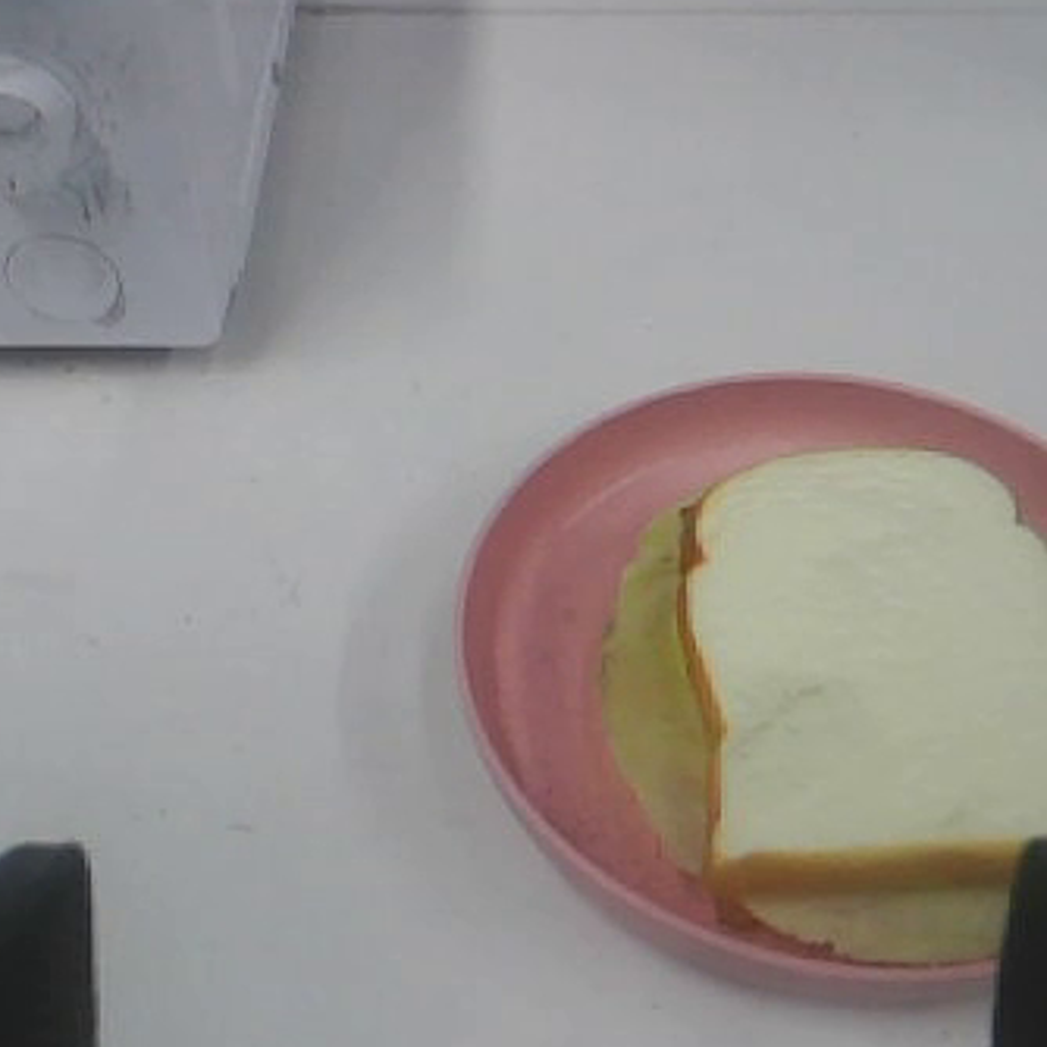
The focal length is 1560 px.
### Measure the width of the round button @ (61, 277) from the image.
roughly 36 mm

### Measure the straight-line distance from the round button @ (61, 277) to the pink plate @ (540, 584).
About 184 mm.

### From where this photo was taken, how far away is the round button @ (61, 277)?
499 mm from the camera.

